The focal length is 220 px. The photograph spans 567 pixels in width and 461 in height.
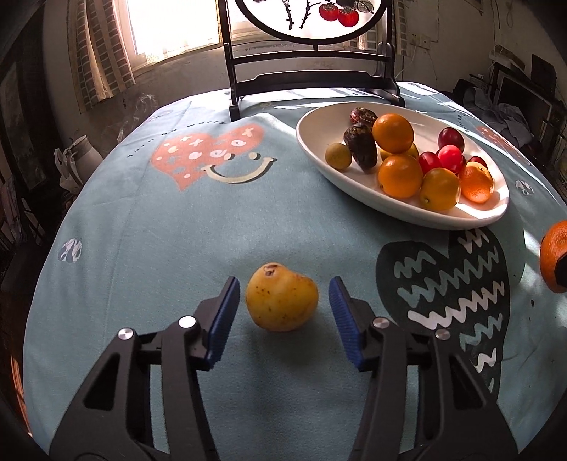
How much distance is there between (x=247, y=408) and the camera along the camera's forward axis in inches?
3.37

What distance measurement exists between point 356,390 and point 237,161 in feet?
0.770

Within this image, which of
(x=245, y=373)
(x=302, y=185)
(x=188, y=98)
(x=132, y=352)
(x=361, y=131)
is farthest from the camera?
(x=188, y=98)

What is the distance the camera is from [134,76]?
0.682 meters

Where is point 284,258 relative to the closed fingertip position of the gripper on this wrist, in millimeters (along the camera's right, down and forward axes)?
(1, -11, 19)

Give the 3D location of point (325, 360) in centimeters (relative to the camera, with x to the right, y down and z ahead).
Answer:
(2.4, 7.6, 10.3)

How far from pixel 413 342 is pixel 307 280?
63 millimetres

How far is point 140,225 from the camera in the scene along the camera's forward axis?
0.172m

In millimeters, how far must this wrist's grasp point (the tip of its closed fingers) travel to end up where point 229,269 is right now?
41

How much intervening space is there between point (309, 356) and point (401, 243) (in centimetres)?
10.6

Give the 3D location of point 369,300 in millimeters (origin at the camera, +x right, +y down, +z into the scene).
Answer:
(55, 49, 126)

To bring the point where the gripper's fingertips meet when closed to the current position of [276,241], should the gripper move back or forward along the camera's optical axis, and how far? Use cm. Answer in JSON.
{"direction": "forward", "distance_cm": 3.0}

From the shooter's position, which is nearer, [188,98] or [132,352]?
[132,352]

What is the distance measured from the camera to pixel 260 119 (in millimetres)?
305

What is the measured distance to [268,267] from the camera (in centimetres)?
11.6

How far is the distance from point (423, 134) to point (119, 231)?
16.14 inches

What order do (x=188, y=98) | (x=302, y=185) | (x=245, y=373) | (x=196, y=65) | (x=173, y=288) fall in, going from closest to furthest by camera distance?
(x=245, y=373), (x=173, y=288), (x=302, y=185), (x=188, y=98), (x=196, y=65)

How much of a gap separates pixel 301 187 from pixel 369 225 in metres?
0.072

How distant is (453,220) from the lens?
0.376 ft

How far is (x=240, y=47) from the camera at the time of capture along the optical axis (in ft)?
2.412

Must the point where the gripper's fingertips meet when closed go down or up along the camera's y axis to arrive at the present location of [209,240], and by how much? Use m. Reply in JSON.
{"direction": "up", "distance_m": 0.022}

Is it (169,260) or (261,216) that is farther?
(261,216)

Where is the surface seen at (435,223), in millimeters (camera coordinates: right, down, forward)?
(104, -1, 123)

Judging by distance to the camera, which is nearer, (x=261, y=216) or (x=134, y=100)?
(x=261, y=216)

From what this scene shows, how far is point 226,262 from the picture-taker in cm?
14.9

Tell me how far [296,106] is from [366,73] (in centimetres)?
21.3

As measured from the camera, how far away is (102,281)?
5.26 inches
